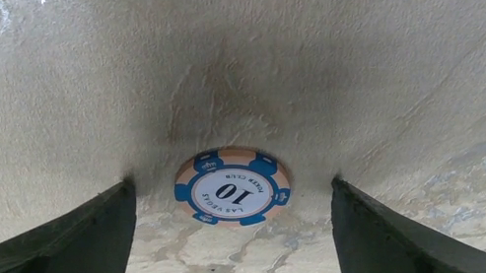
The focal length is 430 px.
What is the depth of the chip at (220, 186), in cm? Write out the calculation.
True span ≈ 3.9 cm
Edges: (174, 186), (290, 186)
Span in pixels = 290 - 174 = 116 px
Depth = focal length · true span / span in pixels = 430 · 3.9 / 116 = 14.5 cm
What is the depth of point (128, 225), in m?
0.138
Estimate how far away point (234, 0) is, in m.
0.101
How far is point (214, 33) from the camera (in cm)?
10.7
